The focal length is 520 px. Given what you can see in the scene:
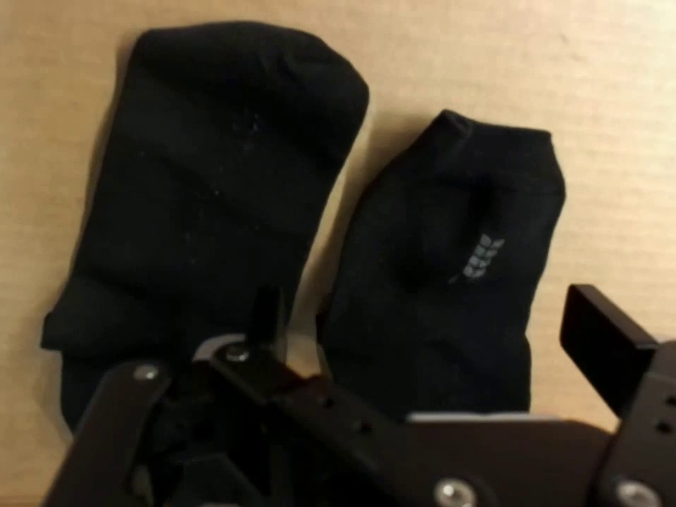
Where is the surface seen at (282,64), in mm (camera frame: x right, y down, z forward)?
(-18, -62, 169)

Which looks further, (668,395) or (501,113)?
(501,113)

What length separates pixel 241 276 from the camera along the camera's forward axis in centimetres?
18.9

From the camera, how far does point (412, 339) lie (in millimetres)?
203

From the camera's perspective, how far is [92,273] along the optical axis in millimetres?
185

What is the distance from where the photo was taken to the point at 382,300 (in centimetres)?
19.9

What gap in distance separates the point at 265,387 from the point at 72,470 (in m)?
0.035

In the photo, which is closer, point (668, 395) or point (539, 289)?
point (668, 395)

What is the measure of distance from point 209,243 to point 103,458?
10.9 centimetres

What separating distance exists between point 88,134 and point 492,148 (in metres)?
0.141

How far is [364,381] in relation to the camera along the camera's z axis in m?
0.207

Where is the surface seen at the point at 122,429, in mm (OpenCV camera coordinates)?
(-38, 31, 90)

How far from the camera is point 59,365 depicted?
0.198m

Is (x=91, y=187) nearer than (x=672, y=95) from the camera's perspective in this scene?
Yes

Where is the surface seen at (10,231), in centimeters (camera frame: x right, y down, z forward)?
(-11.7, -0.8, 18.4)

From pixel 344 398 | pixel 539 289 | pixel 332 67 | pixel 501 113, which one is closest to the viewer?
pixel 344 398

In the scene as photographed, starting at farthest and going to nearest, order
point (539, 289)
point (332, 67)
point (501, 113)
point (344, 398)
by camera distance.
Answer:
point (539, 289) > point (501, 113) > point (332, 67) > point (344, 398)

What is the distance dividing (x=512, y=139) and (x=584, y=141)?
41mm

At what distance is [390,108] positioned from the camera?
0.623 ft

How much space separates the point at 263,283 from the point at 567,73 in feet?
0.455

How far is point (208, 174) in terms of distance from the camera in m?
0.182

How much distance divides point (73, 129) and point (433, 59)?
0.424ft

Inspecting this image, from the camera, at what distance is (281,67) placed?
16.9 cm
